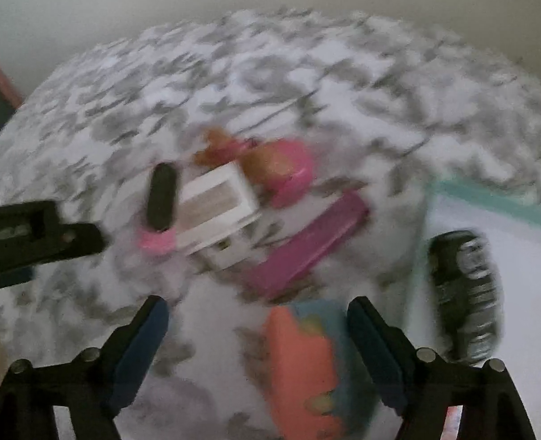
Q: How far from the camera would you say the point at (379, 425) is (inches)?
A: Estimated at 3.9 inches.
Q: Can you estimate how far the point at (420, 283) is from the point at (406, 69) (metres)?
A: Around 0.202 metres, point to point.
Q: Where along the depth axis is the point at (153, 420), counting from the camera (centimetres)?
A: The camera is 11.7 centimetres from the point at (153, 420).
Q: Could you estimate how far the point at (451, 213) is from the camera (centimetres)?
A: Its depth is about 13.6 centimetres.
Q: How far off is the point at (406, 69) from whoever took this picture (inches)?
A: It's 8.3 inches away.
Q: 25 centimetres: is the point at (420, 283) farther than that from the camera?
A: No.
